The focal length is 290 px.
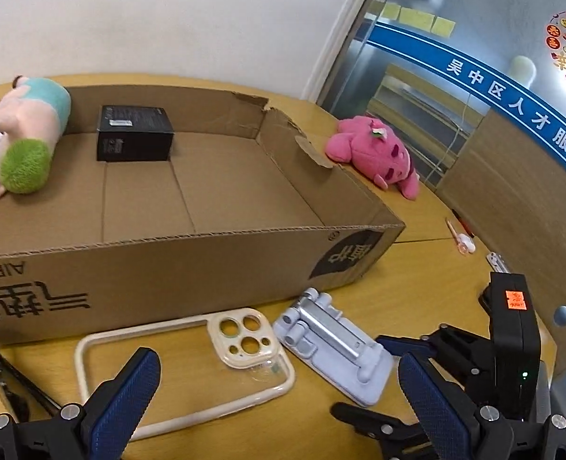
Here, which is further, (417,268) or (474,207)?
(474,207)

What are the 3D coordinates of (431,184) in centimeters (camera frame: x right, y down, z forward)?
(46.3, -15.4, 81.9)

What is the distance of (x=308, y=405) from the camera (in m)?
0.182

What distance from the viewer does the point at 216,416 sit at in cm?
15.0

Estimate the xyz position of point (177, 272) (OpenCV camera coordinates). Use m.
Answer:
(-0.062, 0.024, 0.160)

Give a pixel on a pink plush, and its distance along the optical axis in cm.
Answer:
(378,154), 54.3 cm

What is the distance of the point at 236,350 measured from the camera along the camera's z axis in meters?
0.190

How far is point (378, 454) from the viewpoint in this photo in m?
0.161

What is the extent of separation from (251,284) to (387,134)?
47.5 centimetres

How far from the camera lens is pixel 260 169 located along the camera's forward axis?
42.5cm

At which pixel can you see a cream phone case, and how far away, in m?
[190, 365], 0.174 m

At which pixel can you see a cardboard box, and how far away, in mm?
(153,271), 150 mm

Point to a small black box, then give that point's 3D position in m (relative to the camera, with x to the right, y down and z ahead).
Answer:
[135, 133], at (-0.177, -0.121, 0.305)

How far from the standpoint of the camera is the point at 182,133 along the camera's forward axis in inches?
17.04

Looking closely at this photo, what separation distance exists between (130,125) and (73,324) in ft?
0.855

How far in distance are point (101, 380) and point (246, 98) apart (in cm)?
45.4

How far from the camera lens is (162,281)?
0.159 metres

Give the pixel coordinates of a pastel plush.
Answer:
(21, 139)

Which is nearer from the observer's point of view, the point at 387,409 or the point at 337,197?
the point at 387,409

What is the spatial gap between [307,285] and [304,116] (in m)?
0.708

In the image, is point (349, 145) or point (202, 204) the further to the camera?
point (349, 145)

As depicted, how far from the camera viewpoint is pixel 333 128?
845 mm

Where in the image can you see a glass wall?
(519, 107)
